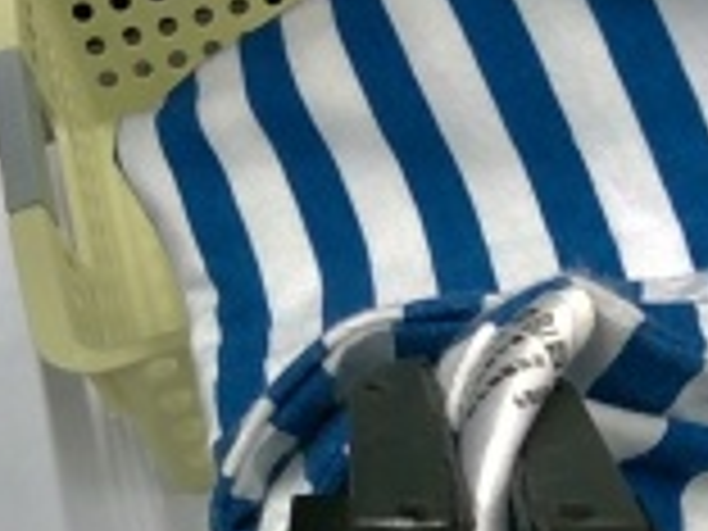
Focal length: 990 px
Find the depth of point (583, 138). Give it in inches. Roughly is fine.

6 in

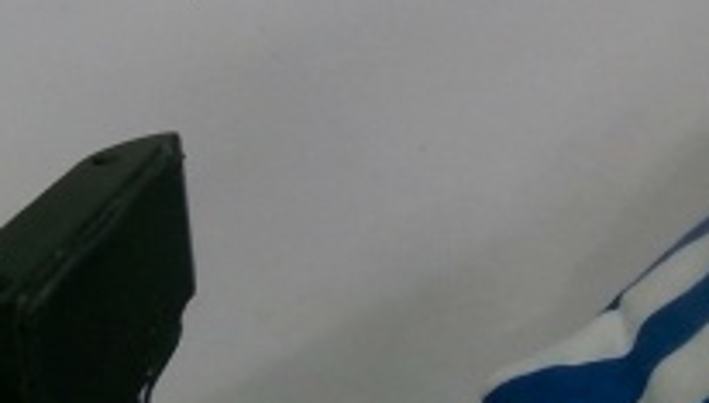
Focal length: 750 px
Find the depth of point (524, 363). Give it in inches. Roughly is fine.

5 in

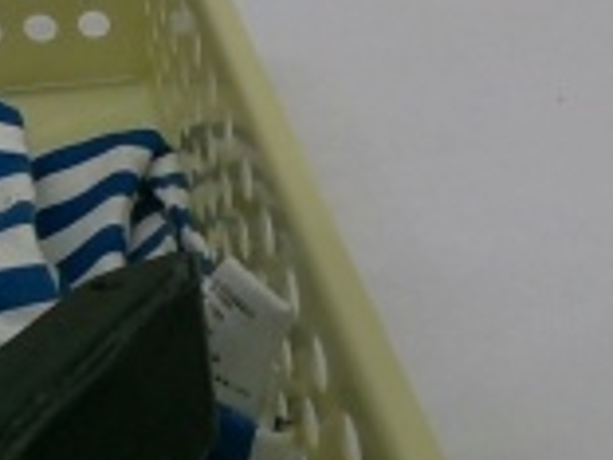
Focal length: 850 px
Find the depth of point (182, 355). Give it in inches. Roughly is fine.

3 in

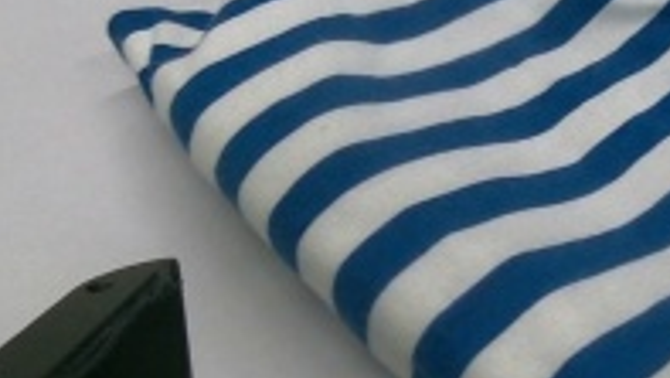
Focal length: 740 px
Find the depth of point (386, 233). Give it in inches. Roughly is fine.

5 in

